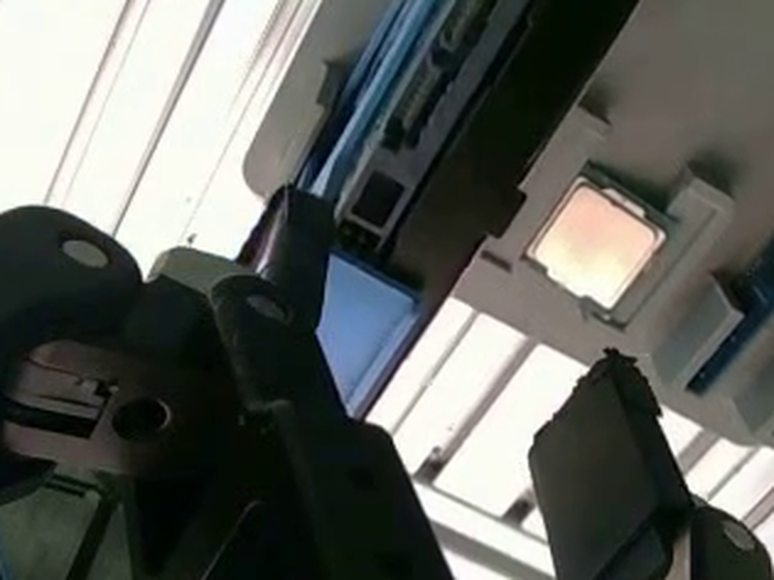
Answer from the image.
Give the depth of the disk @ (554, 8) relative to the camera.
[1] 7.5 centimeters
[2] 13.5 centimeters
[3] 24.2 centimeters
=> 2
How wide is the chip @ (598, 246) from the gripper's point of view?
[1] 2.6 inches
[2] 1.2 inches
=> 2
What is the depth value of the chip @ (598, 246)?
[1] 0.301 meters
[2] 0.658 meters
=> 1
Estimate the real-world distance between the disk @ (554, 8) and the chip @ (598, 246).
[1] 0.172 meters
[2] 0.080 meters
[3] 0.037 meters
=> 1
